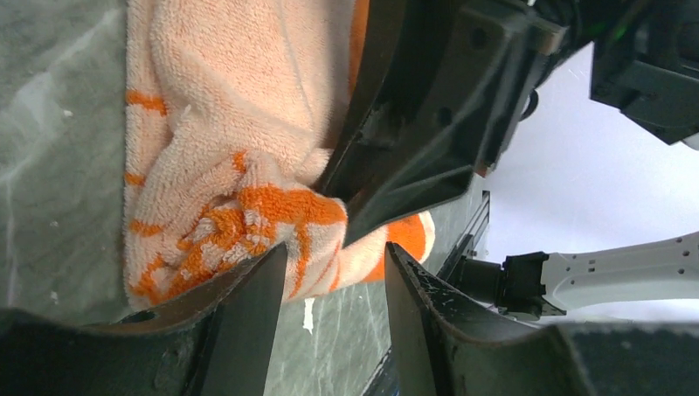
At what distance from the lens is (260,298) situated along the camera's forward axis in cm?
11.2

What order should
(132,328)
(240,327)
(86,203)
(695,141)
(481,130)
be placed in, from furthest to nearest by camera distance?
(695,141), (481,130), (86,203), (240,327), (132,328)

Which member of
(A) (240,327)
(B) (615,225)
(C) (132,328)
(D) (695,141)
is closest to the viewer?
(C) (132,328)

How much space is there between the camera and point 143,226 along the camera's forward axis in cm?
13.0

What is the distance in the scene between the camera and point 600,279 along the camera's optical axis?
43.1 centimetres

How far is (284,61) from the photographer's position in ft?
0.515

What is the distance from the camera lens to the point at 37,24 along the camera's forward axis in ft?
0.352

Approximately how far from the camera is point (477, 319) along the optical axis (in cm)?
7.4

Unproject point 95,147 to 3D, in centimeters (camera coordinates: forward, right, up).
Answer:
(12.4, -8.4, 1.7)

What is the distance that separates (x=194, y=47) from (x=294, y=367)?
192 mm

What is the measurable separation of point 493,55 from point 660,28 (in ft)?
0.300

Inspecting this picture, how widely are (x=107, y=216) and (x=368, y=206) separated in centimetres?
10.2

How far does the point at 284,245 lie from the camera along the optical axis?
0.471 ft

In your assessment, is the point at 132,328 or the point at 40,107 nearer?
the point at 132,328

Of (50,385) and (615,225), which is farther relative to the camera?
(615,225)

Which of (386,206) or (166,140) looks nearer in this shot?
(166,140)

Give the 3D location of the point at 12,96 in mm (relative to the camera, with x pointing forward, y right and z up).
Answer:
(104, -94, 28)

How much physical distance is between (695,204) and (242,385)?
836 millimetres

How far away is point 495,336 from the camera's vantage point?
0.061 meters

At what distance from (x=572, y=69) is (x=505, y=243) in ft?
1.228

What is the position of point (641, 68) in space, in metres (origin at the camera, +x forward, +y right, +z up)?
(0.177, 0.137, 0.061)

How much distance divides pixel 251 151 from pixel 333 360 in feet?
0.646

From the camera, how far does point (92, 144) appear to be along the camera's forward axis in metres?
0.123
